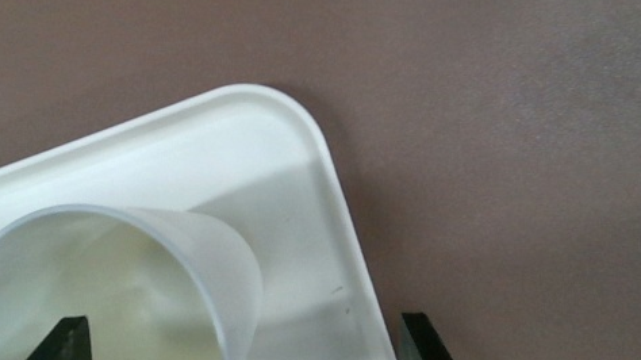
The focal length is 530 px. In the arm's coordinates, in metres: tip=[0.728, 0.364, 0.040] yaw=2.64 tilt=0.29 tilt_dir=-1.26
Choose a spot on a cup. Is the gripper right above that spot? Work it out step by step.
Cup: at (165, 282)
Going straight down, the gripper lands at: (244, 322)
Offset right in the picture ≈ -0.042 m
Offset up in the picture ≈ 0.004 m
Picture right, in the arm's axes = (cos(yaw), sin(yaw)) = (cos(2.64), sin(2.64)) = (-0.877, 0.481)
Picture up, in the arm's axes = (-sin(yaw), cos(yaw)) = (-0.481, -0.877)
Move = offset right × picture right + offset up × picture up = -0.042 × (-0.877, 0.481) + 0.004 × (-0.481, -0.877) = (0.035, -0.024) m
Goal = tip + move = (0.728, 0.364) + (0.035, -0.024) = (0.763, 0.340) m
Distance to move = √(0.035² + (-0.024)²) = 0.042 m
Lined up (within 0.02 m)? 0.042 ≥ 0.02, so no
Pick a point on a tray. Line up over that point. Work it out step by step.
Tray: at (235, 153)
Going straight down, the gripper lands at: (244, 322)
Offset right in the picture ≈ -0.013 m
Offset up in the picture ≈ 0.055 m
Picture right, in the arm's axes = (cos(yaw), sin(yaw)) = (cos(2.64), sin(2.64)) = (-0.877, 0.481)
Picture up, in the arm's axes = (-sin(yaw), cos(yaw)) = (-0.481, -0.877)
Move = offset right × picture right + offset up × picture up = -0.013 × (-0.877, 0.481) + 0.055 × (-0.481, -0.877) = (-0.015, -0.054) m
Goal = tip + move = (0.728, 0.364) + (-0.015, -0.054) = (0.713, 0.310) m
Distance to move = √((-0.015)² + (-0.054)²) = 0.056 m
Lined up to begin with (within 0.02 m)? 0.056 ≥ 0.02, so no
